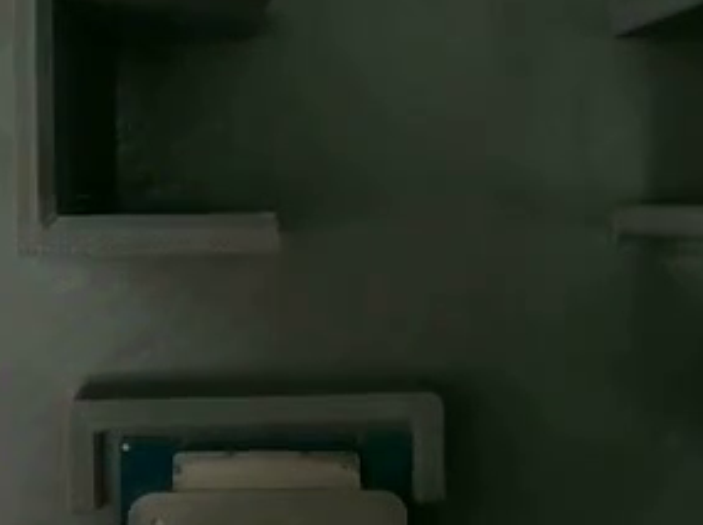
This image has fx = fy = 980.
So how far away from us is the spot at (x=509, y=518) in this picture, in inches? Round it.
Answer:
approximately 7 in
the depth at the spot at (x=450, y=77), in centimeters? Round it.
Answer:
approximately 16 cm
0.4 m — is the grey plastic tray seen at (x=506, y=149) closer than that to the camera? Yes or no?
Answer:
yes
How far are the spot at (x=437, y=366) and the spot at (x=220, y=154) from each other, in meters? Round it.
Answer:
approximately 0.05 m
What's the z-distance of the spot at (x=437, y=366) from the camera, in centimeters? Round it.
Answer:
approximately 17 cm
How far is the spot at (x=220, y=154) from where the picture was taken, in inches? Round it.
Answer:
approximately 6 in
